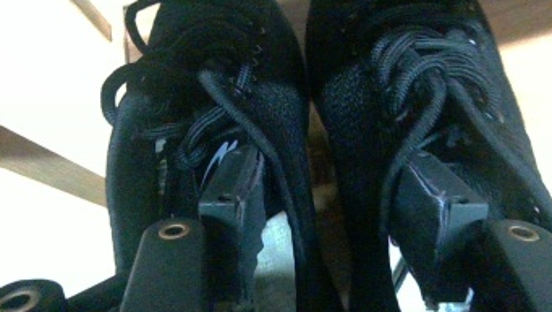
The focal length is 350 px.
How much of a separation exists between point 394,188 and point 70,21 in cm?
31.5

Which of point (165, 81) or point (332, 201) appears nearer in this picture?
point (165, 81)

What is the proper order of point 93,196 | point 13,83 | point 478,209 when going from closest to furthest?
point 478,209 < point 93,196 < point 13,83

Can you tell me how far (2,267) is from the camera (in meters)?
0.230

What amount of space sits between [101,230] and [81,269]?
25 mm

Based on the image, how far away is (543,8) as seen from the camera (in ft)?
0.734

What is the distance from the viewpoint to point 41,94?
278mm

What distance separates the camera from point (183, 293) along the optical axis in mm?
56

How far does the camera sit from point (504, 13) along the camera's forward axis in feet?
0.747

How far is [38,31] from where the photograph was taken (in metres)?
0.305

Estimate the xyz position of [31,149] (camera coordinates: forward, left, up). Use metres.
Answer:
(0.157, 0.105, 0.003)

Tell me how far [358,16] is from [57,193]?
0.518 feet

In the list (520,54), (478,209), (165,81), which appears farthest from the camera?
(520,54)

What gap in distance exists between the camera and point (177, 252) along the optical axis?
65 mm

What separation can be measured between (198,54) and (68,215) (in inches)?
6.62

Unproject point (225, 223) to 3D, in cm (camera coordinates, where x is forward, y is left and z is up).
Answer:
(7.6, 1.1, -1.5)

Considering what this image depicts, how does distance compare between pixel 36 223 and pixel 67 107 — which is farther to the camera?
pixel 67 107

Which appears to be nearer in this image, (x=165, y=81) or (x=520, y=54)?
(x=165, y=81)

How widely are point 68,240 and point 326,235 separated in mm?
163

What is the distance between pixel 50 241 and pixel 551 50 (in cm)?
34.0

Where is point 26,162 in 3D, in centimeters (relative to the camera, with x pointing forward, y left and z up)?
(15.3, 10.5, -0.3)

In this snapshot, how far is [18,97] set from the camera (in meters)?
0.281

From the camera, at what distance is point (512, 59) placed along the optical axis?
0.215 m
